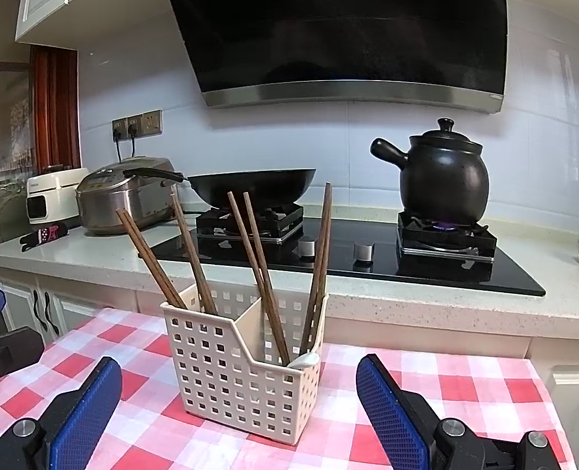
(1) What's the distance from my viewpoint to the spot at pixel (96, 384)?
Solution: 8.1 cm or so.
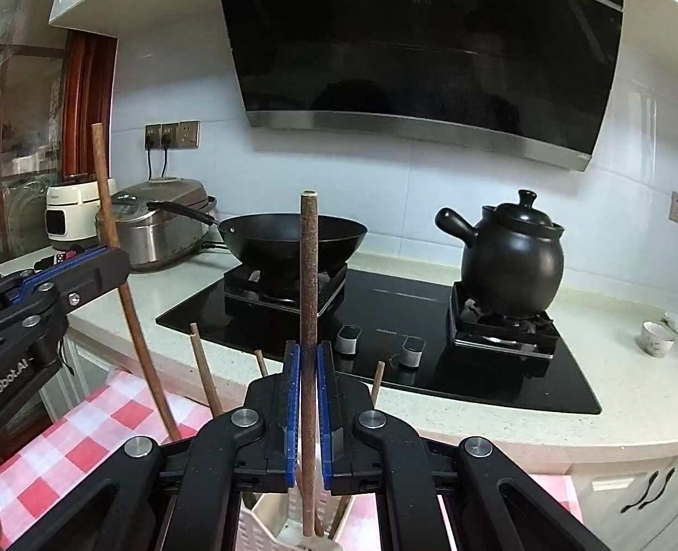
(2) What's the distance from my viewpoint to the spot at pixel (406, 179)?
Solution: 87.7 cm or so.
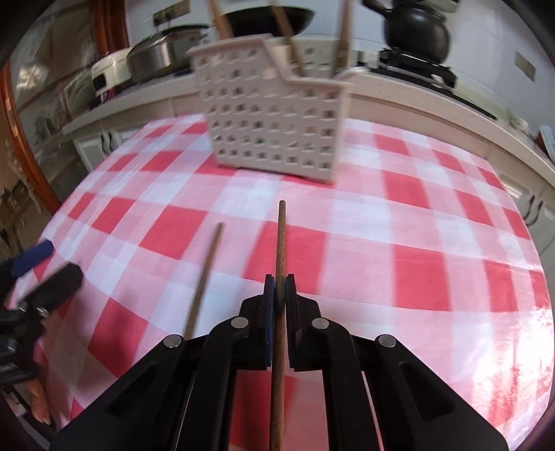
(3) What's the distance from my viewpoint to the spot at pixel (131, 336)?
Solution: 11.8 cm or so.
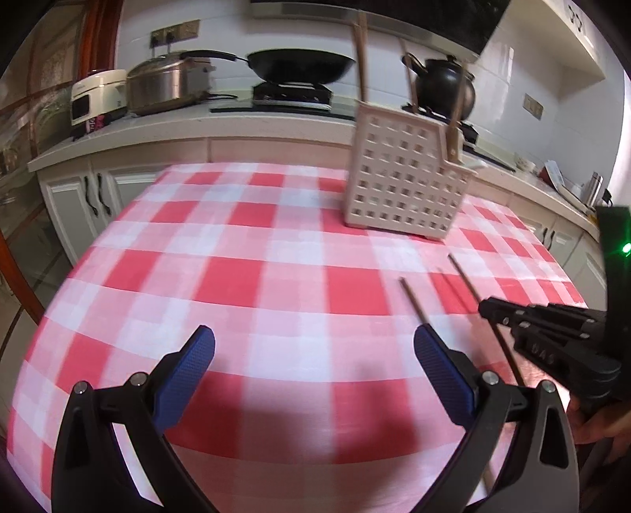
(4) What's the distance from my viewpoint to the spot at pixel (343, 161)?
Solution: 43.8 cm or so.
